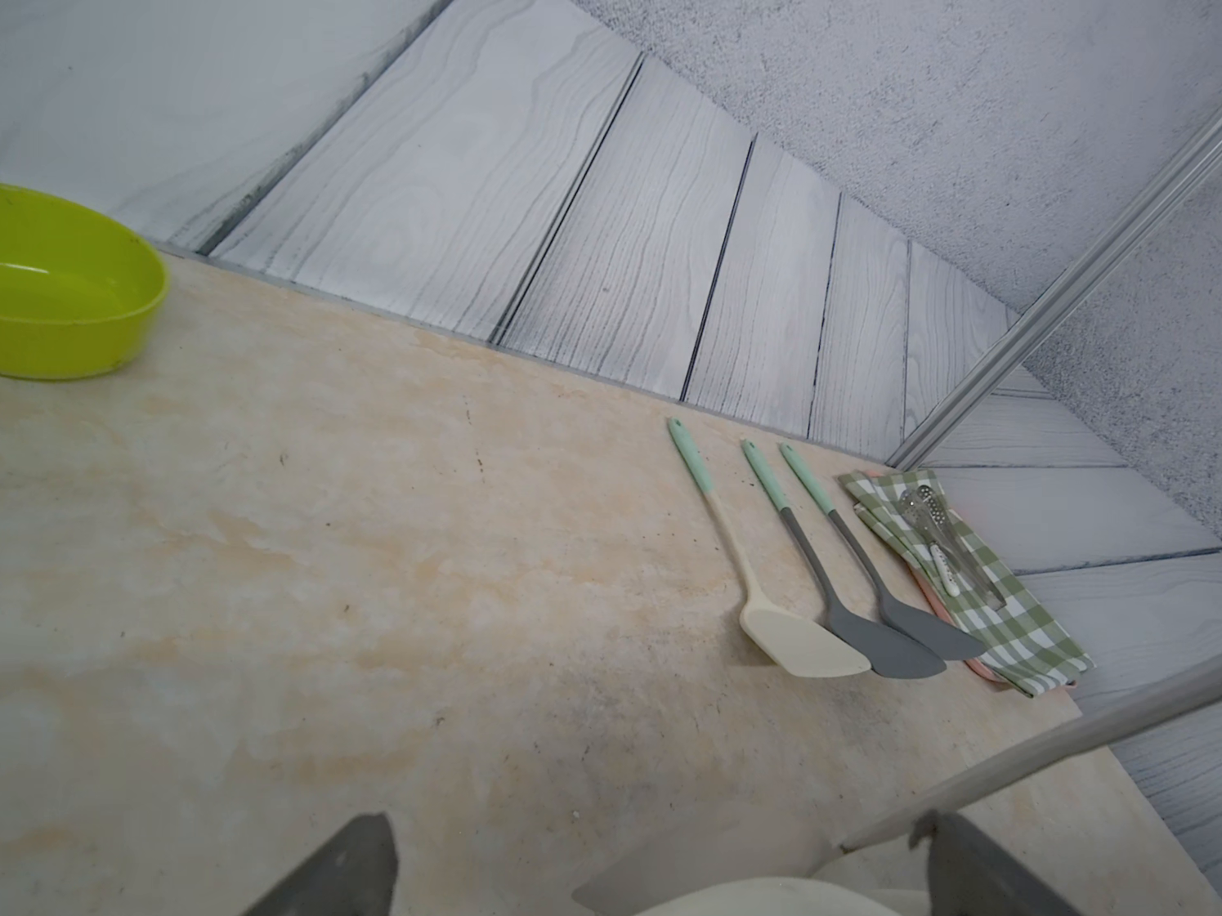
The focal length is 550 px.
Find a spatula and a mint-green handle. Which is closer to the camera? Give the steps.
Spatula: pixel (799, 645), depth ≈ 41.8 cm
Mint-green handle: pixel (794, 461), depth ≈ 67.4 cm
Comparison: 41.8 < 67.4
Closer: spatula
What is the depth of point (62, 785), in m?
0.20
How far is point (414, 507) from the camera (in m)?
0.35
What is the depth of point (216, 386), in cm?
33.5
